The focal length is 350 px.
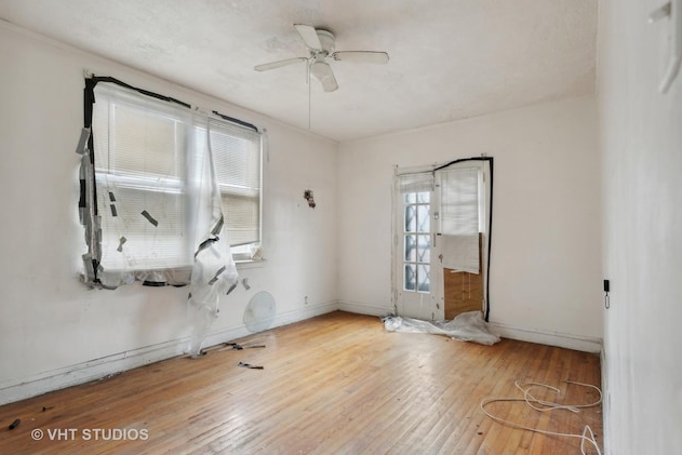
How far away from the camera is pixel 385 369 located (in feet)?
11.1

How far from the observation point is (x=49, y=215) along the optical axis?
2.83 m

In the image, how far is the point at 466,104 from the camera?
4.19 m

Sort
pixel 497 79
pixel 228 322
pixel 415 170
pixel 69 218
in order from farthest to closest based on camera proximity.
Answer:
pixel 415 170 → pixel 228 322 → pixel 497 79 → pixel 69 218

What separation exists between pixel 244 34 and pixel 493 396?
137 inches

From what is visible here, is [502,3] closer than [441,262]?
Yes

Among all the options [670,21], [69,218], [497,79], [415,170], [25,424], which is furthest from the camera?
[415,170]

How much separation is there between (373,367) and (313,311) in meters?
2.16

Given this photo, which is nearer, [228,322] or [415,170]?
[228,322]

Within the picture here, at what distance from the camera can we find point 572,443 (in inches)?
85.6

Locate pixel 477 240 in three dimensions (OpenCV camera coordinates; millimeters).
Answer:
(1769, 169, 4569)

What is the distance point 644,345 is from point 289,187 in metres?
4.57

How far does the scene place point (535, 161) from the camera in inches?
165

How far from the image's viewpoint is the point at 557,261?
405cm

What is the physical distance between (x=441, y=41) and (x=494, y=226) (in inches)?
97.6

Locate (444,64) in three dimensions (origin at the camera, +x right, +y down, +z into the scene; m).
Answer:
(0.95, -1.49, 3.22)

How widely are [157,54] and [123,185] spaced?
1203mm

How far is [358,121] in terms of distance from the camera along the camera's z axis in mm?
4844

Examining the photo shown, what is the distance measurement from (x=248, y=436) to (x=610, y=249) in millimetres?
2445

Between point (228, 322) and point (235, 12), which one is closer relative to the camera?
point (235, 12)

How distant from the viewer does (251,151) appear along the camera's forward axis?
446 cm

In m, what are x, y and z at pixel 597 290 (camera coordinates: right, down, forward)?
(2.76, 0.67, 3.79)

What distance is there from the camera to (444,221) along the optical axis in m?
4.82
